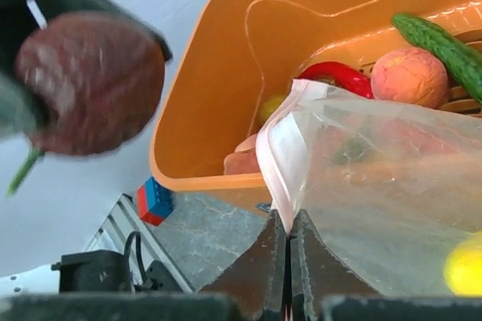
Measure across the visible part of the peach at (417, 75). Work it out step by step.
Real size ≈ 6.6 cm
Endpoints: (372, 68), (448, 81)
Size in the image = √((448 − 372)² + (81 − 68)²) = 77 px
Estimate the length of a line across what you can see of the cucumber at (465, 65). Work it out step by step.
Real size ≈ 3.0 cm
Endpoints: (452, 80), (477, 52)
Size in the image = √((477 − 452)² + (80 − 52)²) = 38 px
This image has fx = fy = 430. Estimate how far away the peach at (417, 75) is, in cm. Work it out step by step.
Depth = focal length × real size ÷ size in the image = 430 × 6.6 ÷ 77 = 36.9 cm
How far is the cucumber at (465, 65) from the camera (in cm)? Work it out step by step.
Depth = focal length × real size ÷ size in the image = 430 × 3.0 ÷ 38 = 33.9 cm
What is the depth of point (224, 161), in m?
0.423
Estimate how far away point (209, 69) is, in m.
0.463
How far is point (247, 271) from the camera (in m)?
0.091
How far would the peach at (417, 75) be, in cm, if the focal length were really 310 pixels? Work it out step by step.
Depth = focal length × real size ÷ size in the image = 310 × 6.6 ÷ 77 = 26.6 cm
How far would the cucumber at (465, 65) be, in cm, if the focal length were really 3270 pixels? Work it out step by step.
Depth = focal length × real size ÷ size in the image = 3270 × 3.0 ÷ 38 = 258.2 cm
